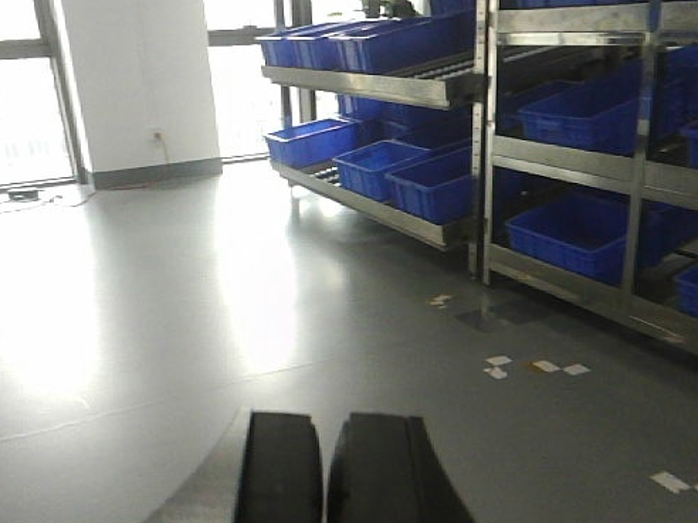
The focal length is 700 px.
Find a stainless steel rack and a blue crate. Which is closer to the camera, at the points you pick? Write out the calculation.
Stainless steel rack: at (653, 26), depth ≈ 180.3 cm
Blue crate: at (378, 155), depth ≈ 293.7 cm
Comparison: 180.3 < 293.7
Closer to the camera: stainless steel rack
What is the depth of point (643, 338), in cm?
215.6
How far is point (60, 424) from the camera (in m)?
1.929
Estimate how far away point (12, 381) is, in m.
2.184
